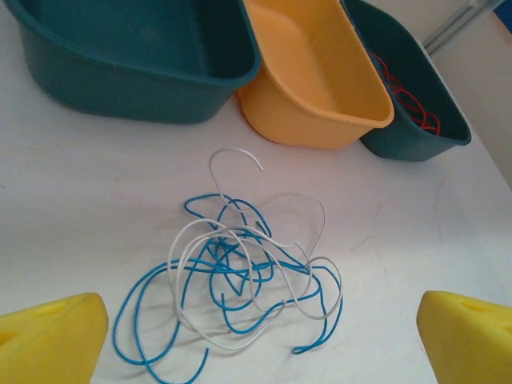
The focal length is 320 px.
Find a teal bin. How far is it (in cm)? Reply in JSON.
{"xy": [86, 36], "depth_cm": 25.0}
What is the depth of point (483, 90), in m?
0.681
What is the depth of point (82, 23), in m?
0.254
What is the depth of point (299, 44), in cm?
42.1
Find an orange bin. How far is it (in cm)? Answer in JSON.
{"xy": [317, 95], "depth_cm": 38.3}
